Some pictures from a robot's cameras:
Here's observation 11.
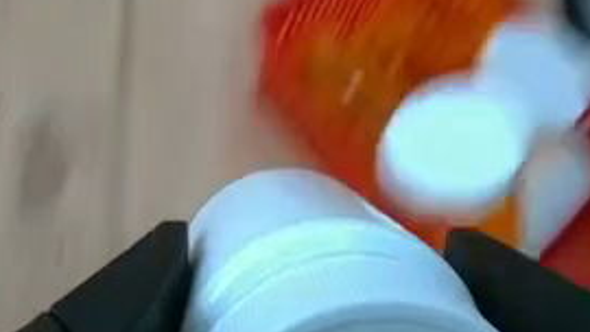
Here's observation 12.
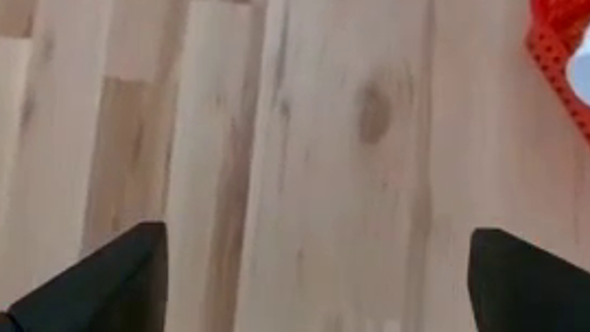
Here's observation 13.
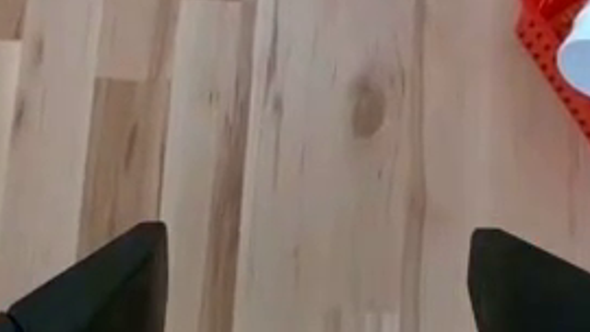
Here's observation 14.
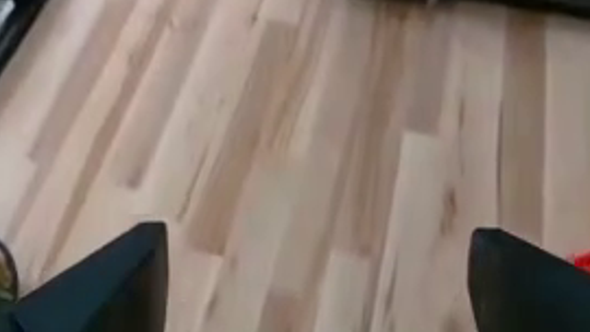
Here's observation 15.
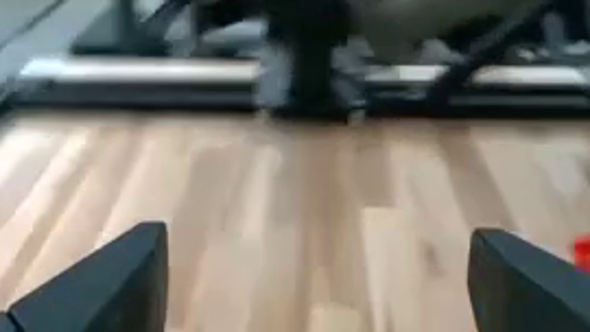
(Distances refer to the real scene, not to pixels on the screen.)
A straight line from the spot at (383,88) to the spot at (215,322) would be 0.437 metres long.
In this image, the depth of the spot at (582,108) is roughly 0.825 metres.
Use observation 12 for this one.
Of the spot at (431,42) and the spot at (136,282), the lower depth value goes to the spot at (136,282).
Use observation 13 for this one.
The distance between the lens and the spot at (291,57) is 0.395 metres.
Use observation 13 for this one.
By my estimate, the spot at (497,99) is 0.394 metres from the camera.
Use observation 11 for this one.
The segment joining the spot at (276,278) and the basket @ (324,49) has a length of 0.212 metres.
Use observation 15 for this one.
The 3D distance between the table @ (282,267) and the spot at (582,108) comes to 0.455 metres.
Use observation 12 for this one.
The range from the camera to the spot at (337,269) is 0.383 metres.
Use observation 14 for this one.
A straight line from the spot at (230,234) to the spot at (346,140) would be 0.149 metres long.
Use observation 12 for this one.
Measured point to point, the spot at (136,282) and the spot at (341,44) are 0.326 metres apart.
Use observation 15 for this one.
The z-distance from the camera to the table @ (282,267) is 0.559 metres.
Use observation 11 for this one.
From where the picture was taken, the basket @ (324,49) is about 0.280 metres away.
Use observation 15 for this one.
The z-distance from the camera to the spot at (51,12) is 4.383 metres.
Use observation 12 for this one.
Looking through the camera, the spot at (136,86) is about 0.392 metres away.
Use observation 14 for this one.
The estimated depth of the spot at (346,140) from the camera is 0.678 metres.
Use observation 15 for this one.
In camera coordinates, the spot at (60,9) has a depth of 4.432 metres.
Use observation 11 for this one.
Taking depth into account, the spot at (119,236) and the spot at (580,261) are 0.173 metres apart.
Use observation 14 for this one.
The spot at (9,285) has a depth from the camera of 0.513 metres.
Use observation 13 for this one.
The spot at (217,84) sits 0.392 metres from the camera.
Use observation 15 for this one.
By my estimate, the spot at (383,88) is 0.852 metres from the camera.
